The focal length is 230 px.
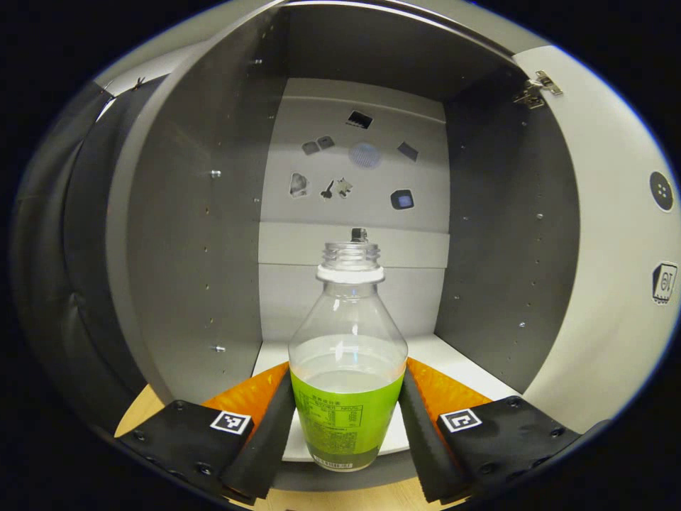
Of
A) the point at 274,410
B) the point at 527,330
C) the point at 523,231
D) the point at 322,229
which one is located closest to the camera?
the point at 274,410

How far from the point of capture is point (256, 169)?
294 millimetres

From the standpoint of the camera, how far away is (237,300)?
0.794 feet

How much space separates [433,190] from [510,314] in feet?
0.96

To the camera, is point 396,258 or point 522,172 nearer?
point 522,172

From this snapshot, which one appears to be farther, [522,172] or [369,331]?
[522,172]

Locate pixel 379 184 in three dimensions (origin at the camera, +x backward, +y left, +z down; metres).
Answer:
(-0.388, -0.069, -0.145)

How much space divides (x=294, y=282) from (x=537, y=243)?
0.37 metres

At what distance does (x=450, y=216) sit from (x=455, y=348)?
294 mm

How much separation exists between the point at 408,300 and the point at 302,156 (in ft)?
1.17

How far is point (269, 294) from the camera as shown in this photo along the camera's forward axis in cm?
36.7

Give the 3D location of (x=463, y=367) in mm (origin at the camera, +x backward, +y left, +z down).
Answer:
(-286, -199, 207)

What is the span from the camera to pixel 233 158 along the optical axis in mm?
190

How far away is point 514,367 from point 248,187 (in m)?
0.46

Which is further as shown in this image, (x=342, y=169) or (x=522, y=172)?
(x=342, y=169)

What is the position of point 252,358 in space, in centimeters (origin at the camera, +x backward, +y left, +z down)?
(-29.3, 13.4, 17.7)

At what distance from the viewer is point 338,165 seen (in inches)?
14.80

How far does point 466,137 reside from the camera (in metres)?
0.34

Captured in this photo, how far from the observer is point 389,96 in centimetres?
38.3

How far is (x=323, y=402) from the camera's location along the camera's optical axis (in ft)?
0.27

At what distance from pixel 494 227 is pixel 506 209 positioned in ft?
0.13

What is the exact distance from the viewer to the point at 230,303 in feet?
0.71

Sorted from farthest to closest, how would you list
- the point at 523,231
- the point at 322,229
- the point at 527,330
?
the point at 322,229, the point at 523,231, the point at 527,330
